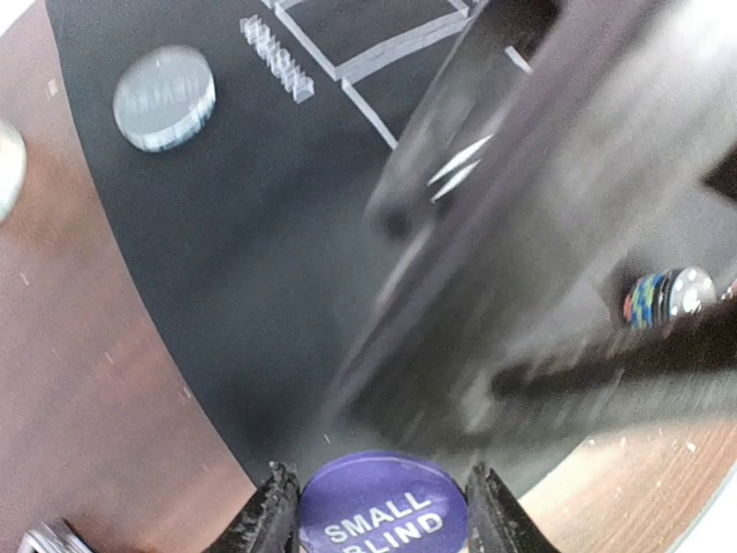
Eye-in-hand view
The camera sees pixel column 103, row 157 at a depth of 176 millimetres.
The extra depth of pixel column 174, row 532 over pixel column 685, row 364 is 129 millimetres.
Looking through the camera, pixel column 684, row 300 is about 144 millimetres away.
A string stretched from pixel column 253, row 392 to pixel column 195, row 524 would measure 88 millimetres.
